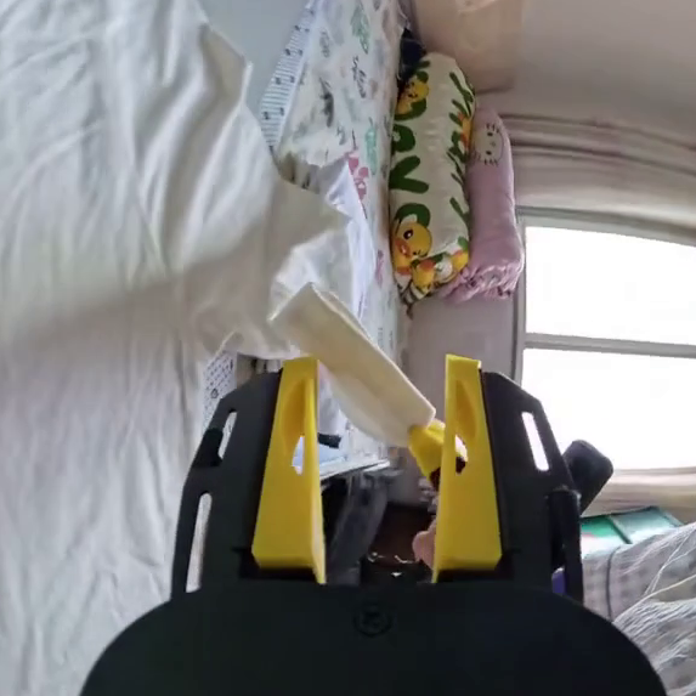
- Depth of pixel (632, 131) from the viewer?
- ~121.3 centimeters
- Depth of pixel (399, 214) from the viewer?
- ~99.8 centimeters
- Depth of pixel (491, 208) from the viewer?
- ~112.5 centimeters
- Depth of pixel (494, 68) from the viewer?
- ~139.9 centimeters
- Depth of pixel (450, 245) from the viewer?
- ~102.0 centimeters
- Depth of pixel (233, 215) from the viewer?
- ~31.0 centimeters
